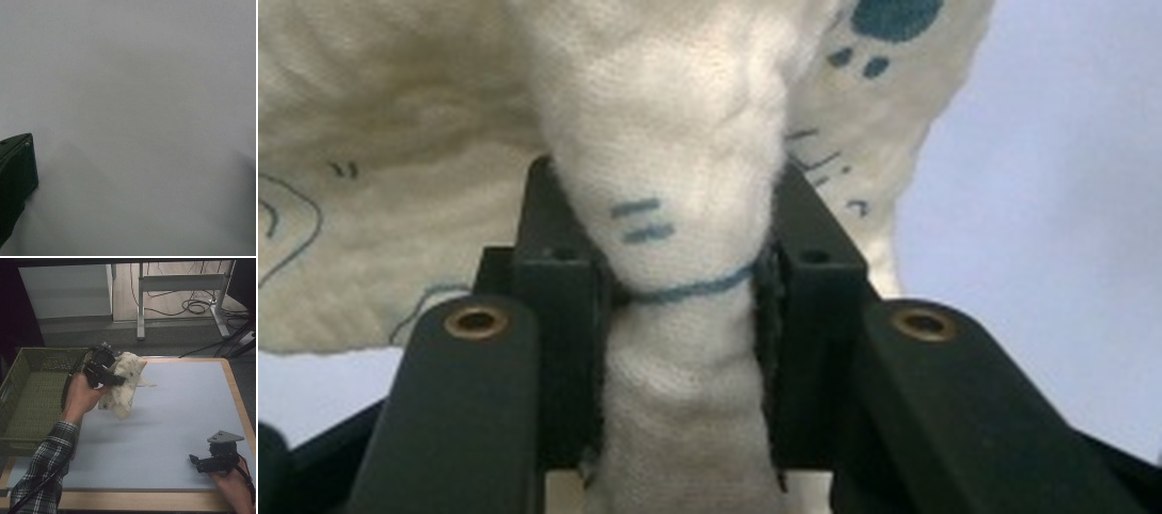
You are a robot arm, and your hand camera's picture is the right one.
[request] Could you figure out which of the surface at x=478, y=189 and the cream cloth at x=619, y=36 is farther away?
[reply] the surface at x=478, y=189
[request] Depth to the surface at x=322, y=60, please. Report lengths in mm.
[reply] roughly 94 mm
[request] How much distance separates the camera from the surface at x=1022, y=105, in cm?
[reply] roughly 34.5 cm
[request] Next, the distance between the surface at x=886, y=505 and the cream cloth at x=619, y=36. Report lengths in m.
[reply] roughly 0.054 m
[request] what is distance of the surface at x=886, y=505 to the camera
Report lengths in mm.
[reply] roughly 76 mm
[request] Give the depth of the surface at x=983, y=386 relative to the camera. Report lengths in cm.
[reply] roughly 7.2 cm
